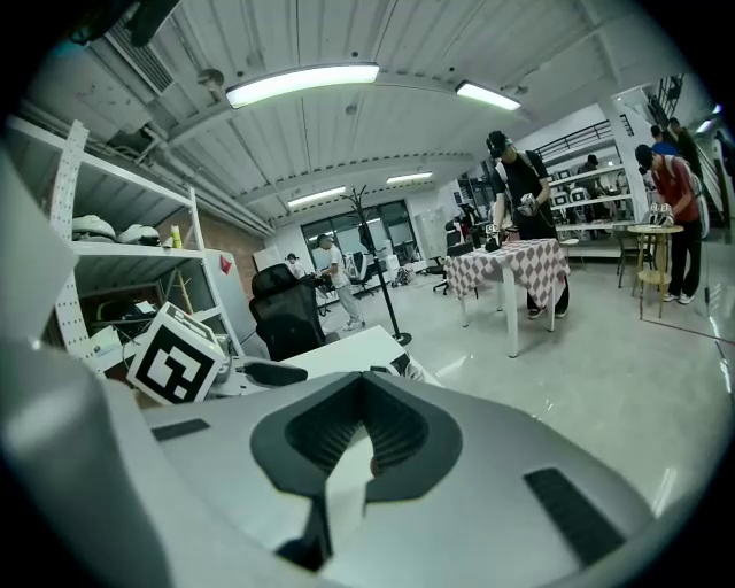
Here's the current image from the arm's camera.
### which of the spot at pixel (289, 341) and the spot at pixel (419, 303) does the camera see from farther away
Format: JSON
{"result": "spot at pixel (419, 303)"}

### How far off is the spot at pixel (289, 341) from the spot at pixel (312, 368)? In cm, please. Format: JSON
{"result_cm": 82.5}

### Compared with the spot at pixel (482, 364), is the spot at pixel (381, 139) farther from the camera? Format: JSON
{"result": true}

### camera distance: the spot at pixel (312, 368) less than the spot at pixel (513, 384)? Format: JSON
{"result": true}

